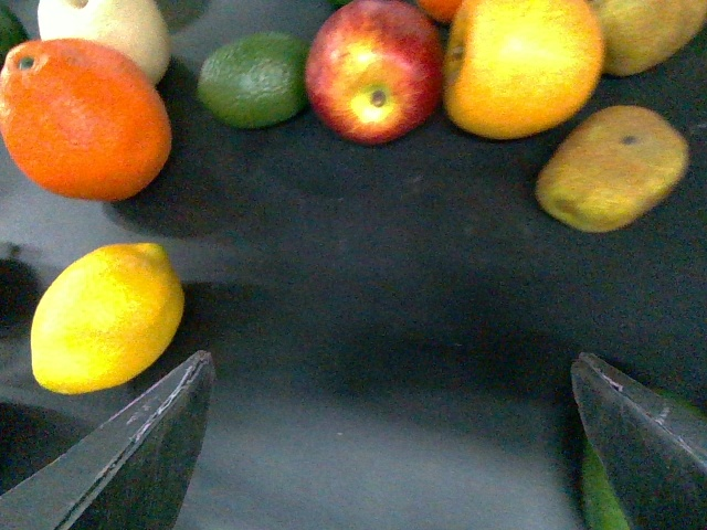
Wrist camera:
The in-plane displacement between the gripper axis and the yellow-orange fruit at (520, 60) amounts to 7 cm right and 5 cm up.
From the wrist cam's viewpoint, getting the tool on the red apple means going up.
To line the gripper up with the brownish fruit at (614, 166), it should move 12 cm right and 1 cm up.
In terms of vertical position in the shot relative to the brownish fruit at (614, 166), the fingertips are further down.
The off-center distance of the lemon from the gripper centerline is 13 cm left.
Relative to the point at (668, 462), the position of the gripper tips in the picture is higher.
